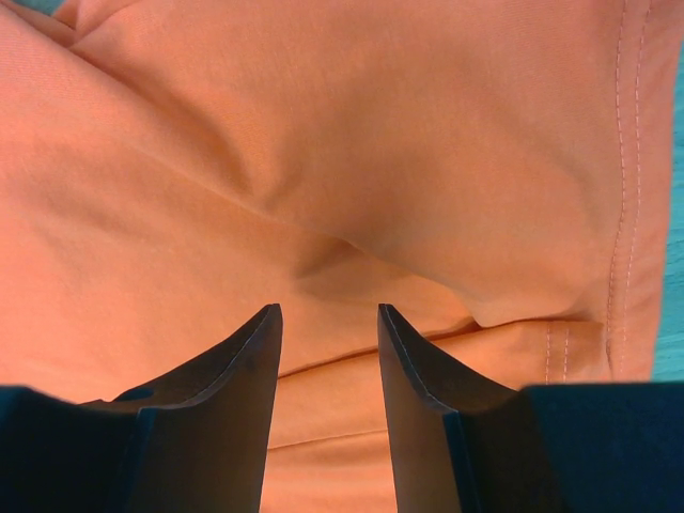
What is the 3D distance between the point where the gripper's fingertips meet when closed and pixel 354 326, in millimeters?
32

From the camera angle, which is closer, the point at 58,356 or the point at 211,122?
the point at 211,122

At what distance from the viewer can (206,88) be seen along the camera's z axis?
13.3 centimetres

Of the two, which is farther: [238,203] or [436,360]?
[238,203]

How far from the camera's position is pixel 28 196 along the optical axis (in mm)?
156

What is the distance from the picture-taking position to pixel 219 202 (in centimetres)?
15.3

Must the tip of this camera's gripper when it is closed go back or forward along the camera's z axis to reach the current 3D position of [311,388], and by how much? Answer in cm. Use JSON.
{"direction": "forward", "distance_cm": 4.8}

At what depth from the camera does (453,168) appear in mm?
141

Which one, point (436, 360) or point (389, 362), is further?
point (389, 362)

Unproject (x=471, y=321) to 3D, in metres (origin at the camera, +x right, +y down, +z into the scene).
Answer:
(0.052, 0.026, 0.173)

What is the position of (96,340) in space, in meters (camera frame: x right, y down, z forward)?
(-0.114, 0.038, 0.191)

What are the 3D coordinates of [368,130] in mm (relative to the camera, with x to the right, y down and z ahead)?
(8, -42, 137)

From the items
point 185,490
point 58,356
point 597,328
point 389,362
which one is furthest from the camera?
point 58,356

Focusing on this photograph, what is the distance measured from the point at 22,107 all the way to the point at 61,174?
0.078ft

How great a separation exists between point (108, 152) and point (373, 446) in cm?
18.0

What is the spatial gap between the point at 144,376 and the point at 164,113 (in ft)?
0.42

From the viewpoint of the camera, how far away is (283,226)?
0.512ft

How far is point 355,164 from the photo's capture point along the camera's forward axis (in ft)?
0.47

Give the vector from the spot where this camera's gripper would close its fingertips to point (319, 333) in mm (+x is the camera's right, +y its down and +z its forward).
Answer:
(-5, 13, 32)

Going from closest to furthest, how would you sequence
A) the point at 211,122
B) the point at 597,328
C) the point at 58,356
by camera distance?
1. the point at 211,122
2. the point at 597,328
3. the point at 58,356

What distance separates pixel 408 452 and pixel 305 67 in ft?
0.36

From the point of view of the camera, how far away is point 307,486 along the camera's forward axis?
23.9 cm

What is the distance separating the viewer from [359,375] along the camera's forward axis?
0.19m

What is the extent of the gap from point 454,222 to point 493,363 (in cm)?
7.0

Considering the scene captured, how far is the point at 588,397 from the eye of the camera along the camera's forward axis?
0.03m

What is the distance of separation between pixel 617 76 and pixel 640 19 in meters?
0.01

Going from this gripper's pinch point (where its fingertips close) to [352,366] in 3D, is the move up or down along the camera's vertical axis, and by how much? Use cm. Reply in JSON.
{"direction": "down", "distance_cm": 2.9}
